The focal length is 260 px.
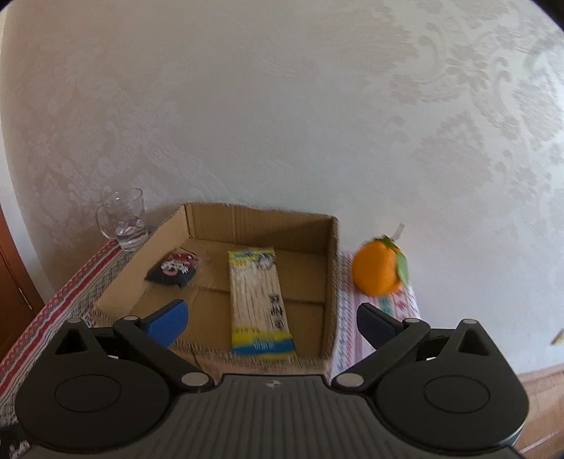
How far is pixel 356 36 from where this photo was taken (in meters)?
0.256

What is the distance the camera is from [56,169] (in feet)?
1.478

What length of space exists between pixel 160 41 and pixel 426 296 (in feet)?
2.182

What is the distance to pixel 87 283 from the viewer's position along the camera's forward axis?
13.65 inches

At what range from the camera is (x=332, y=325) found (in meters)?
0.224

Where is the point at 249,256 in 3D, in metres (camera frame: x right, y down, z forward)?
(-0.036, 0.019, 0.367)

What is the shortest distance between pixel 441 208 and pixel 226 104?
37.4 centimetres

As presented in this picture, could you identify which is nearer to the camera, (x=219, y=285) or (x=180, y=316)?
(x=180, y=316)

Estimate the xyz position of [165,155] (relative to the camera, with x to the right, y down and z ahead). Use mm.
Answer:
(-186, -148, 400)

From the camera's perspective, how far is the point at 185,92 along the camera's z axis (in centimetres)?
33.6

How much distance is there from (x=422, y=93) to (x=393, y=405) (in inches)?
15.09

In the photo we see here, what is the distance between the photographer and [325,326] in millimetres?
276

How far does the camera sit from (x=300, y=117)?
33.5cm

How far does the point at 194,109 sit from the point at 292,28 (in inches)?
7.49

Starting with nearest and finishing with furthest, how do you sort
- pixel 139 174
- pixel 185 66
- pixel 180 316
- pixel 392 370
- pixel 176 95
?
1. pixel 392 370
2. pixel 180 316
3. pixel 185 66
4. pixel 176 95
5. pixel 139 174

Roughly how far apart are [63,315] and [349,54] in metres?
0.551

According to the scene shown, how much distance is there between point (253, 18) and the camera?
0.860 ft

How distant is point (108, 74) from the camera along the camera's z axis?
0.324m

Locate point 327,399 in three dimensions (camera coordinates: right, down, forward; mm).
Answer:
(12, 35, 50)

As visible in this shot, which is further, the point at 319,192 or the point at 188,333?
the point at 319,192

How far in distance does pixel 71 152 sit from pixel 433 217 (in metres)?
0.728

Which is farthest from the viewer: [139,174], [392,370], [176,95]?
[139,174]

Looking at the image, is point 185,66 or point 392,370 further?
point 185,66
